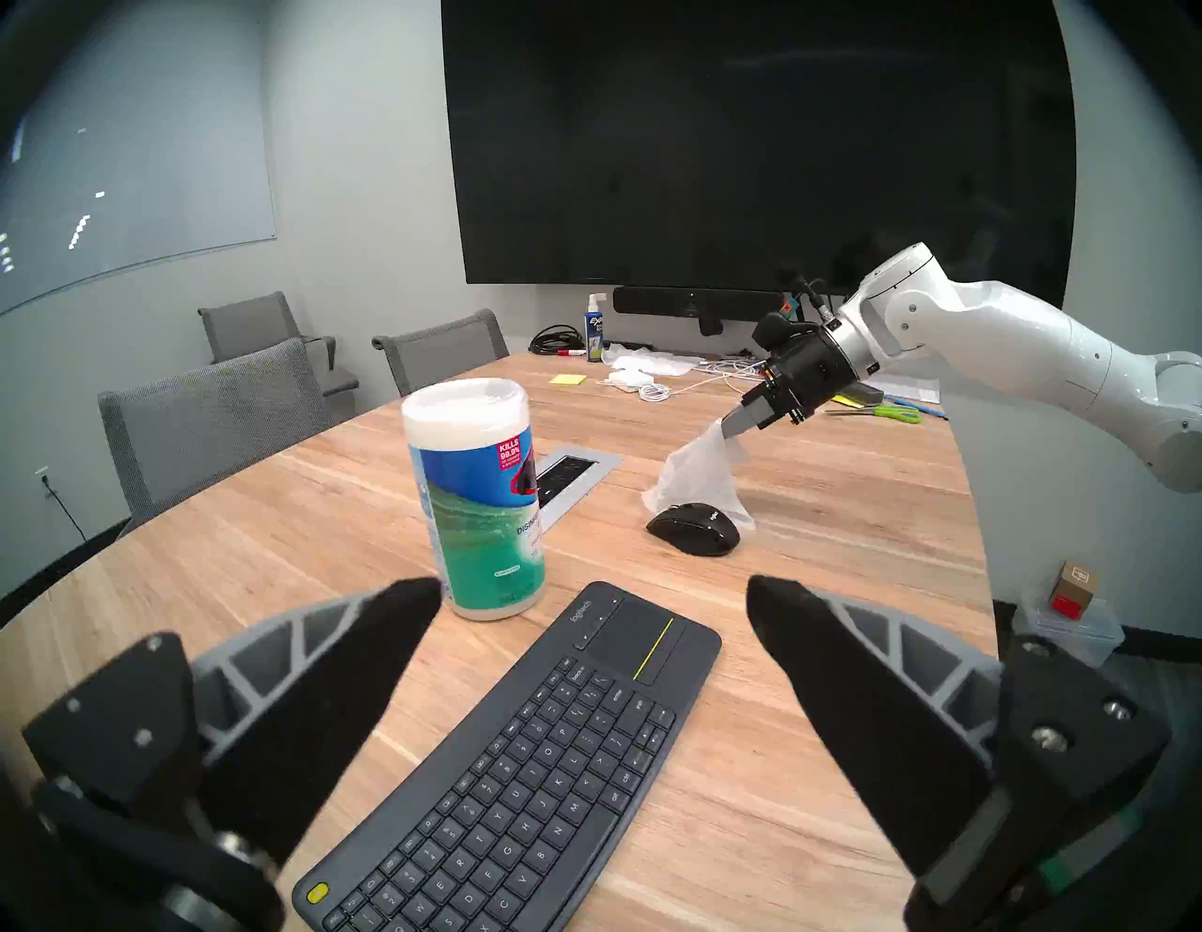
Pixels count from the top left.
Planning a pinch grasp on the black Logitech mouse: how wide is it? ~62 millimetres
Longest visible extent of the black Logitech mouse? ~88 millimetres
